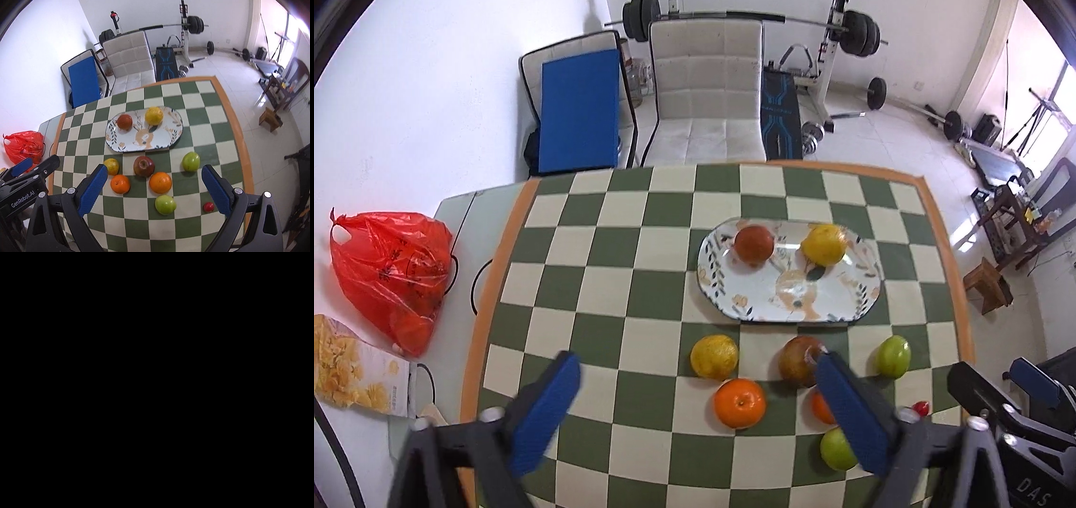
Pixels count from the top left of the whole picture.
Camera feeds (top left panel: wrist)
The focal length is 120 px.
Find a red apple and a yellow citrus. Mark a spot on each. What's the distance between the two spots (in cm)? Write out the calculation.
Red apple: pixel (144, 166), depth ≈ 32.2 cm
Yellow citrus: pixel (154, 116), depth ≈ 38.0 cm
Gap across the image ≈ 14.9 cm
Depth gap = 38.0 − 32.2 = 5.8 cm
Distance = √(gap across the image² + depth gap²) = √(14.9² + 5.8²) = 16.0 cm
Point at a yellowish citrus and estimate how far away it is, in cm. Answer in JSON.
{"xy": [111, 166], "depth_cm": 34.0}
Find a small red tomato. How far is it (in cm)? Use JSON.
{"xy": [208, 206], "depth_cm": 26.7}
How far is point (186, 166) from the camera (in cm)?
31.7
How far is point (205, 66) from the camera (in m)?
1.62
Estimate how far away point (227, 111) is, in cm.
40.8
